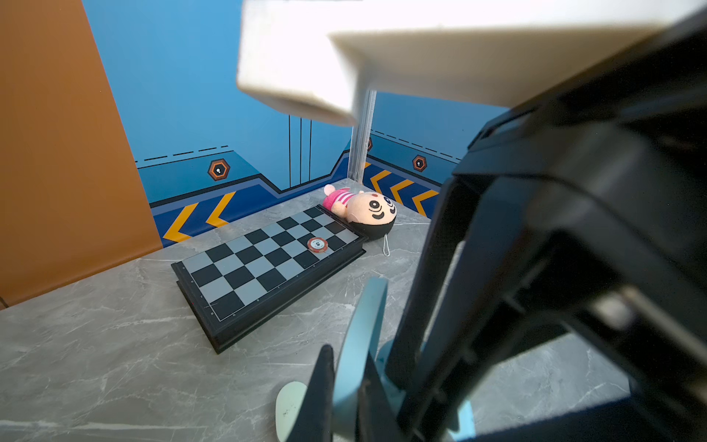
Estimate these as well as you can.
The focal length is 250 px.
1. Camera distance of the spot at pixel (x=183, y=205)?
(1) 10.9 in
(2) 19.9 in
2
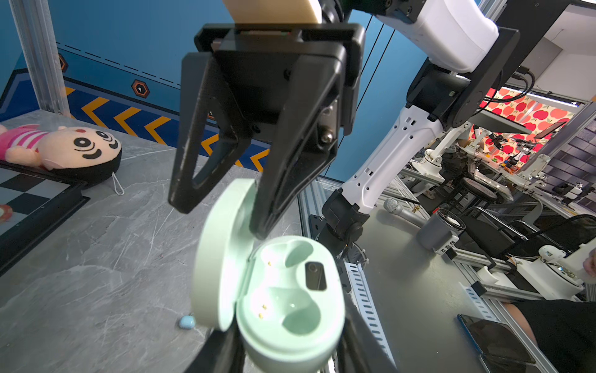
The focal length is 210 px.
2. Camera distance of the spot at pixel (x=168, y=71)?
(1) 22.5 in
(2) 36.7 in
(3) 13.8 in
1
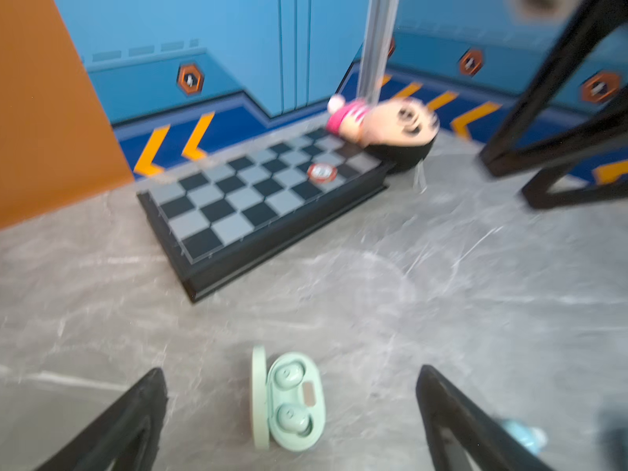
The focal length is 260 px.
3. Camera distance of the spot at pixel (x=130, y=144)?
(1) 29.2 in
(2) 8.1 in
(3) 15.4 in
3
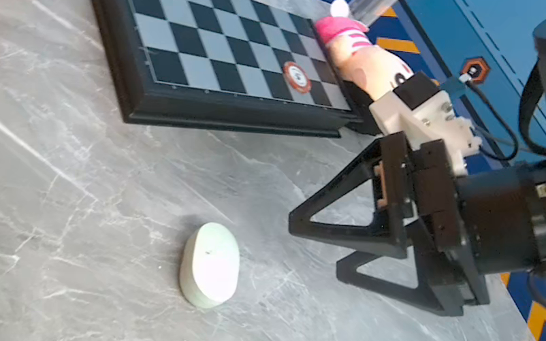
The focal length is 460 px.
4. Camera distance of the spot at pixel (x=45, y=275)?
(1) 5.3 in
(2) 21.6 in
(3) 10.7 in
3
